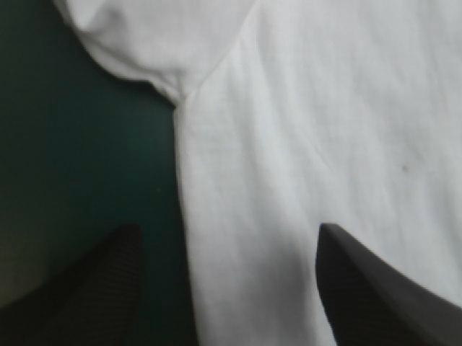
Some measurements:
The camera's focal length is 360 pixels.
The TCP must translate sideways to align with the sleeve at pixel column 159, row 43, by 2.5cm to the left.
Moving straight along its axis, the tool tip reaches the level of the sleeve at pixel column 159, row 43 after 3.1cm.
Seen from the hand camera, aiming at the sleeve at pixel column 159, row 43 calls for a shift up.
